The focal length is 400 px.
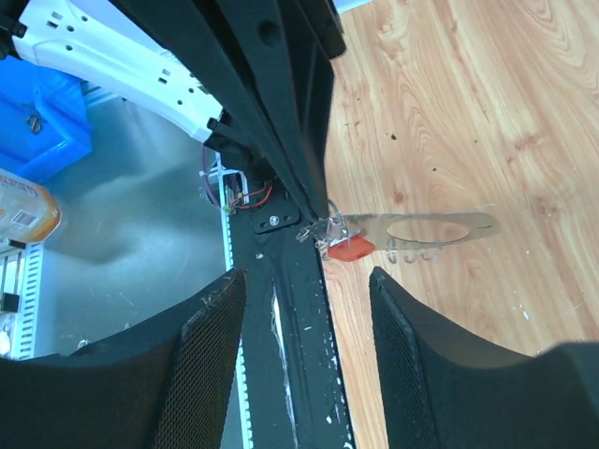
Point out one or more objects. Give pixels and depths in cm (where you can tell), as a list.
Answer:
- blue bin (19, 117): 78.5 cm
- keyring (435, 229)

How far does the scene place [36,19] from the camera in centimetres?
38.1

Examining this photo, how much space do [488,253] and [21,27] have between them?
0.520 meters

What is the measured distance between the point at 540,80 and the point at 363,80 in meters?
0.235

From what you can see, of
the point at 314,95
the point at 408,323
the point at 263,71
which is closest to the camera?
the point at 408,323

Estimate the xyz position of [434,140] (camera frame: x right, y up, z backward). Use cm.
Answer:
(17.7, 11.0, -51.7)

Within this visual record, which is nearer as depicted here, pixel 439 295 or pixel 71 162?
pixel 439 295

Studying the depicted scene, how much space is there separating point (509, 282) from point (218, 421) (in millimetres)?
407

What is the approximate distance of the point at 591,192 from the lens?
0.430m

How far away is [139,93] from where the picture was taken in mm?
425

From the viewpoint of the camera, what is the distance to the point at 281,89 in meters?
0.153

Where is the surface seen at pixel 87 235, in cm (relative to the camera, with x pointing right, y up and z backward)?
(-34.4, -1.8, -67.3)

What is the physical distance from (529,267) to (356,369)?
0.225 meters

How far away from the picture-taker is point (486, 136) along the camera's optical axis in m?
0.494

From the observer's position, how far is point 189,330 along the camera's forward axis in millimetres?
88

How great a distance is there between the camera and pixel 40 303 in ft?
2.164

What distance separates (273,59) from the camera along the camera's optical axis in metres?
0.147

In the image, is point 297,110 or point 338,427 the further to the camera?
point 338,427
